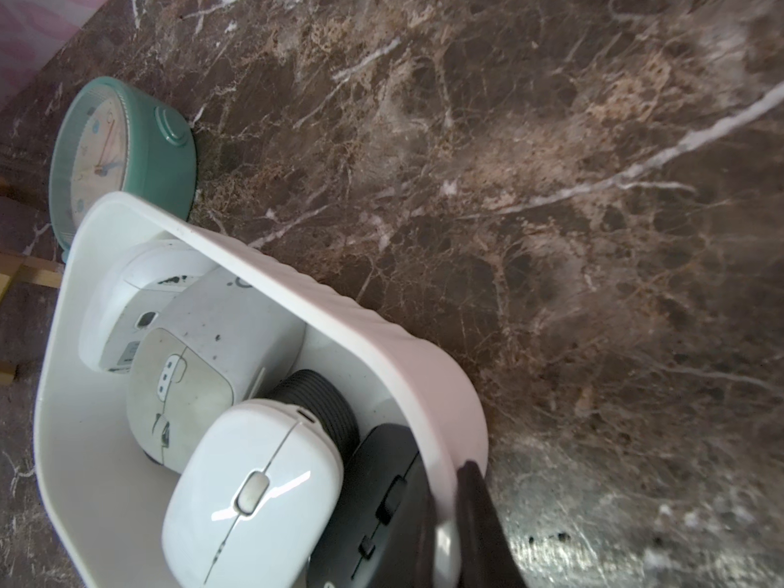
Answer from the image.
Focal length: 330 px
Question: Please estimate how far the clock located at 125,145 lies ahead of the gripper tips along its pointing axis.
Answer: 17.1 centimetres

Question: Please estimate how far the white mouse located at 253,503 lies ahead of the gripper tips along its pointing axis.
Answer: 1.2 centimetres

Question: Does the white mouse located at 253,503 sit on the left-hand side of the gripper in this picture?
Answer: yes

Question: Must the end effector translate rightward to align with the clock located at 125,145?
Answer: no

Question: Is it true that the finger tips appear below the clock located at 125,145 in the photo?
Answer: yes

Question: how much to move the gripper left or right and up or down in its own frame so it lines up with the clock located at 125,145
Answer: 21.0 centimetres left / 7.3 centimetres up

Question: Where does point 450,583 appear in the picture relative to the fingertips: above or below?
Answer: below

